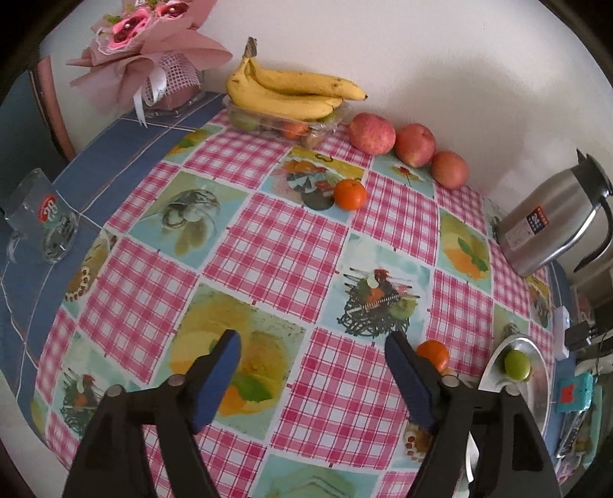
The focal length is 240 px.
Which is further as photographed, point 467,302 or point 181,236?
point 467,302

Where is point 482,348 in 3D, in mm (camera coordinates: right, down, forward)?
(224, 103, 235)

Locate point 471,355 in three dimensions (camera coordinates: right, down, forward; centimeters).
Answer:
(20.1, 10.7, 22.9)

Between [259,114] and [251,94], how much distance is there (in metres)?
0.037

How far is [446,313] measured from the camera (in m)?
0.246

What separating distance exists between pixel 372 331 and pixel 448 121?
38.2cm

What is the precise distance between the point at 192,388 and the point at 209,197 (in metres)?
0.245

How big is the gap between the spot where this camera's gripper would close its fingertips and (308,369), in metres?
0.087

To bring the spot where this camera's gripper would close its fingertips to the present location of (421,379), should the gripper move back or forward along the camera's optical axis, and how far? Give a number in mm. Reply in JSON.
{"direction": "back", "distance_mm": 60}

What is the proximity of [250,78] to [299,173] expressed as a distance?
0.191 m

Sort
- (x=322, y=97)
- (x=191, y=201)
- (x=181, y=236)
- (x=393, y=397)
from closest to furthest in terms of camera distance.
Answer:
(x=393, y=397) < (x=181, y=236) < (x=191, y=201) < (x=322, y=97)

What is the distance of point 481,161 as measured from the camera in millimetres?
334

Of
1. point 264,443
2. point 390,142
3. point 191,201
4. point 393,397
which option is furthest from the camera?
point 390,142

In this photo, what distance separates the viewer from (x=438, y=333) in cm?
23.5

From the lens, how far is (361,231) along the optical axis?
27.3cm

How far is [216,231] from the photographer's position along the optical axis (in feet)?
0.783

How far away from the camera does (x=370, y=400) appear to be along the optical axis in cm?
19.3

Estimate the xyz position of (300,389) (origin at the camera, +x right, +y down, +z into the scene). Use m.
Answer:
(-0.009, 0.106, 0.189)

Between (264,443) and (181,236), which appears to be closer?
(264,443)

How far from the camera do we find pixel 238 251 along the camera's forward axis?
234 millimetres

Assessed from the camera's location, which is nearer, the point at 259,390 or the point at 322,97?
the point at 259,390

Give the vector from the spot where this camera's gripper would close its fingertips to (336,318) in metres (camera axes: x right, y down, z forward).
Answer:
(0.026, 0.013, 0.093)

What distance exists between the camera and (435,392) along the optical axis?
6.3cm

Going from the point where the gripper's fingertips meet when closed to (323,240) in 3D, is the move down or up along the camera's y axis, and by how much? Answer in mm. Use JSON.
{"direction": "up", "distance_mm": 67}

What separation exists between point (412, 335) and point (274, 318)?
146 millimetres

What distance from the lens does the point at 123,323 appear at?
176 mm

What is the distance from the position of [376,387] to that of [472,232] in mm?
291
